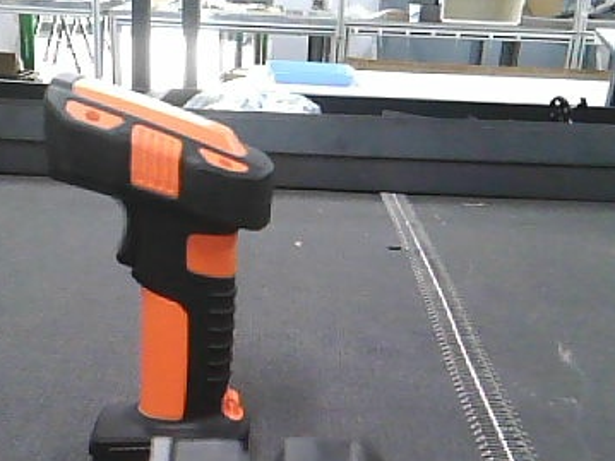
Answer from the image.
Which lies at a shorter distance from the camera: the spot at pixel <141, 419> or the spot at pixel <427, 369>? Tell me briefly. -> The closer one is the spot at pixel <141, 419>.
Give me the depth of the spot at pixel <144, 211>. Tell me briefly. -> The depth is 372 millimetres.
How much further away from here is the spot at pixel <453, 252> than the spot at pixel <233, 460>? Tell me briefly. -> Roughly 675 millimetres.
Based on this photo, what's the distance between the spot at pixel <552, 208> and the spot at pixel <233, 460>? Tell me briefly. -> I'd say 884 millimetres.
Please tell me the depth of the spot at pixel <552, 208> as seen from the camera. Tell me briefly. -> Depth: 941 millimetres.
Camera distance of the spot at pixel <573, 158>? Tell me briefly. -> That's 965 millimetres.
